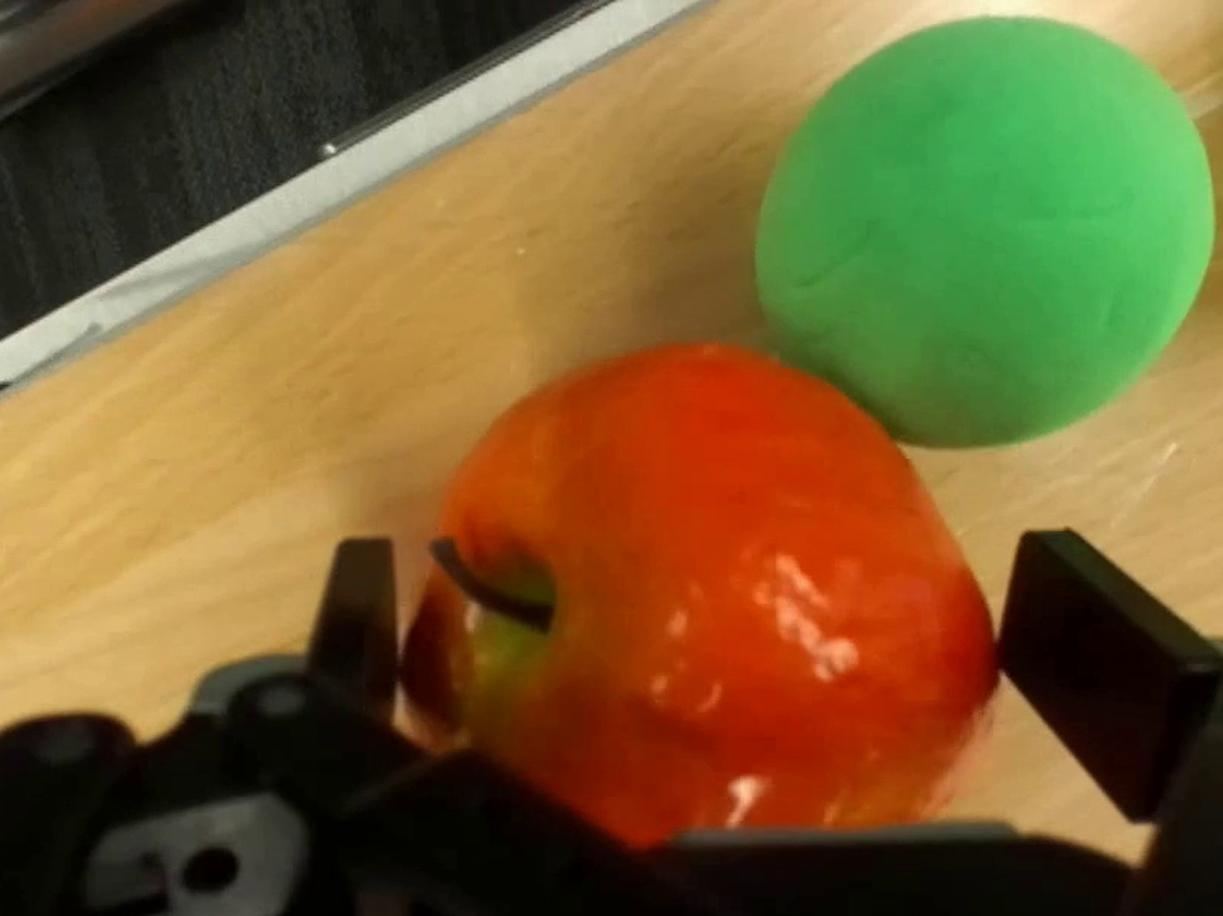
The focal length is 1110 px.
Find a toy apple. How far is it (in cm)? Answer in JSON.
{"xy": [692, 522], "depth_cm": 12.5}
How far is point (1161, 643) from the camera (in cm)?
12.3
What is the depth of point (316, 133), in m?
0.968
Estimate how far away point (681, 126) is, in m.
0.180
